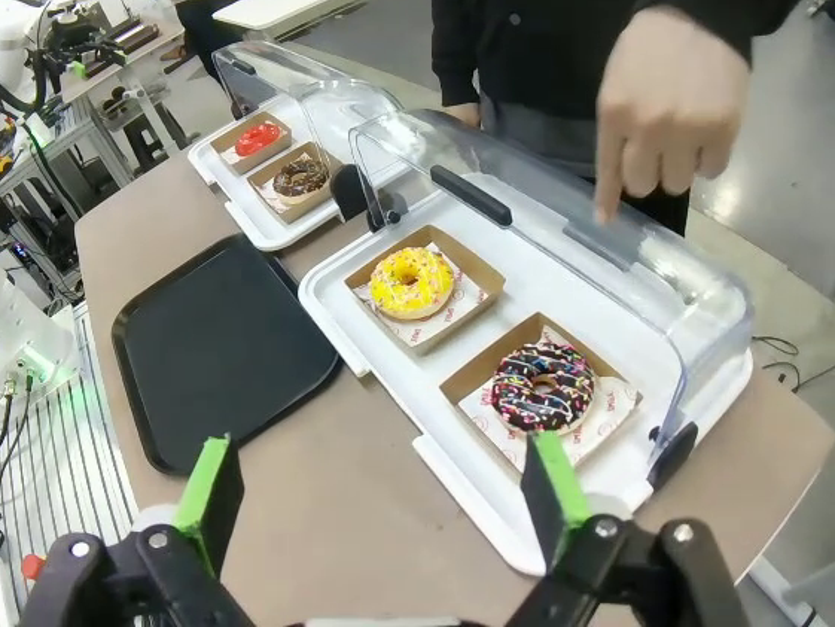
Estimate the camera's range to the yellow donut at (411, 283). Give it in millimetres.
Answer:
Its depth is about 604 mm.
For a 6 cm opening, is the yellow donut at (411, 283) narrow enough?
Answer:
No.
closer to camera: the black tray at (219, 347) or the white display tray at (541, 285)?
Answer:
The white display tray is closer to the camera.
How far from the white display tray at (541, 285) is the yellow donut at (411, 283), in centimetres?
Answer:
Estimated: 14.5 cm.
